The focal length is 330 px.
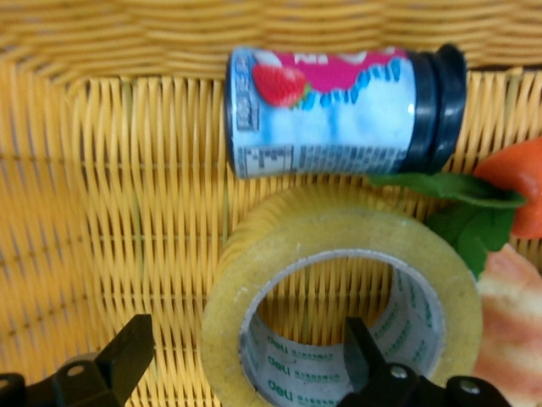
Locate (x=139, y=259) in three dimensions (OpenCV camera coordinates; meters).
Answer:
(-0.071, 0.029, 0.174)

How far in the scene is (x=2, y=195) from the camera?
0.13 metres

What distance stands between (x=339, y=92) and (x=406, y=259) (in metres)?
0.07

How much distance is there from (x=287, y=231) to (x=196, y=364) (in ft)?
0.41

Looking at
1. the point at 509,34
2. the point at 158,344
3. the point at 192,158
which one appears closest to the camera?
the point at 509,34

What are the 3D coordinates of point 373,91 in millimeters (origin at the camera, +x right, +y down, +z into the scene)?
(33, -37, 108)

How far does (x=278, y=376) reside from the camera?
0.15 m

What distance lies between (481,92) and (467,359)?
117 mm

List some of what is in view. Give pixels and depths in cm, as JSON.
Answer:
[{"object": "small can", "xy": [339, 109], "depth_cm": 10.9}, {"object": "tape", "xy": [339, 281], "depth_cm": 17.8}]

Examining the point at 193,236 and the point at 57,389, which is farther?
the point at 193,236

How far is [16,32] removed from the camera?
0.386 feet

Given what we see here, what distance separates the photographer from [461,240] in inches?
5.68

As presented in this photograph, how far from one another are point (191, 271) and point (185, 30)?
116 millimetres

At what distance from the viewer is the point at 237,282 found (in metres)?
0.12

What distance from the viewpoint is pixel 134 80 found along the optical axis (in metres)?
0.15

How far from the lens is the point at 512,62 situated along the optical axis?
0.466 feet

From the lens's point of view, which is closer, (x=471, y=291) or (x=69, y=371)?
(x=69, y=371)

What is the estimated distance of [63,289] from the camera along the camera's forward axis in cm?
16.0
